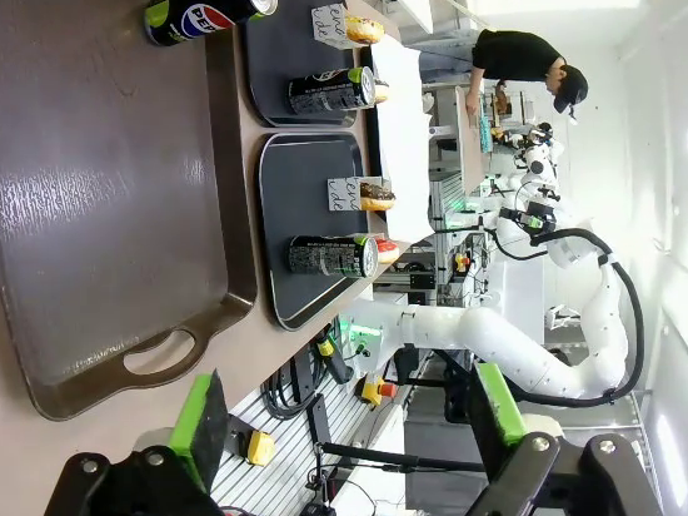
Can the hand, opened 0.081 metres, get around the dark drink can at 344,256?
yep

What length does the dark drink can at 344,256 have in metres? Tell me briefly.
It's 0.121 metres long.

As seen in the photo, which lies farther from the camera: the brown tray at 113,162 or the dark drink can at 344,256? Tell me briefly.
It's the dark drink can.

